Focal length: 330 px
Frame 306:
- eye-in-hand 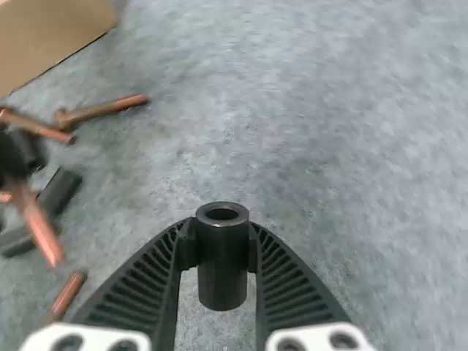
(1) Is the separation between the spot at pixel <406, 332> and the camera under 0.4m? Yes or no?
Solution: yes
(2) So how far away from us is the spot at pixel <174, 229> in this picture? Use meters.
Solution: 0.124
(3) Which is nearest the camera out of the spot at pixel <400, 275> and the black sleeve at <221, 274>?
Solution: black sleeve at <221, 274>
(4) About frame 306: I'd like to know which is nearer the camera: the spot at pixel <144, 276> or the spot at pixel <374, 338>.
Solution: spot at pixel <144, 276>
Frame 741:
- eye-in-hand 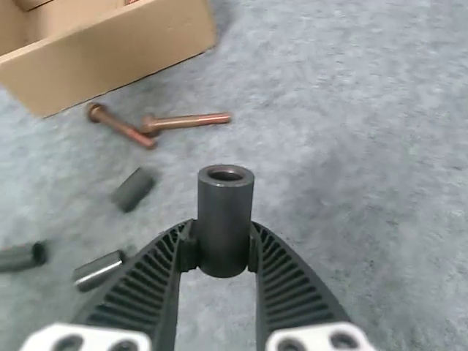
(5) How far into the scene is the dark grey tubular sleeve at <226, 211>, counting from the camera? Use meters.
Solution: 0.115
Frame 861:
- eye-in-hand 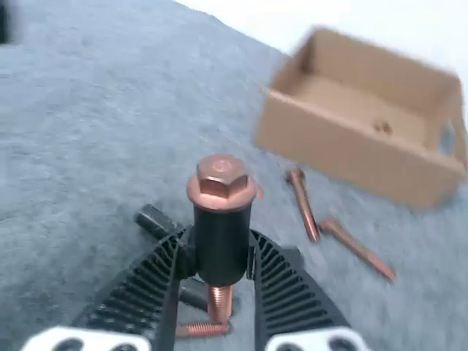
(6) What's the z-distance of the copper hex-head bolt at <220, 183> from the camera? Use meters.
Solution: 0.099
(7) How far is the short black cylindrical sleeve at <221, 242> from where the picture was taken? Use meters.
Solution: 0.111
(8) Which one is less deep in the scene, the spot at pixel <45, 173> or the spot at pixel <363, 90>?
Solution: spot at pixel <45, 173>
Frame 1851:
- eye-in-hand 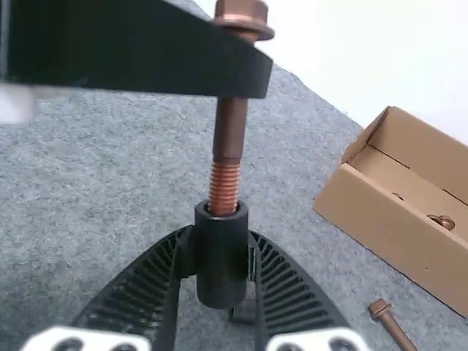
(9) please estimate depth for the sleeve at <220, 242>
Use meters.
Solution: 0.114
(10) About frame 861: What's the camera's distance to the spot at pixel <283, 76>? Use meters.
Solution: 0.372
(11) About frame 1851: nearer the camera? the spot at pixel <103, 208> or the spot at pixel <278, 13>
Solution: spot at pixel <103, 208>
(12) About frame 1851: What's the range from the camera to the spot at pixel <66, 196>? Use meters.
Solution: 0.284
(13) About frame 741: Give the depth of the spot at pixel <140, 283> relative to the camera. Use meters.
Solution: 0.093
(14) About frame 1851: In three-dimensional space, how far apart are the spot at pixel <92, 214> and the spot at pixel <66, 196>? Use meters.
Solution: 0.028
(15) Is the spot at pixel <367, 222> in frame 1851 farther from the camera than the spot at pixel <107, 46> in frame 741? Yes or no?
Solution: yes
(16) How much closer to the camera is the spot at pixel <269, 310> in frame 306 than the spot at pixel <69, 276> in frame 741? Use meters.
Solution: 0.155
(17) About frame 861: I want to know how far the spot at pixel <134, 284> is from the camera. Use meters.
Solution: 0.093
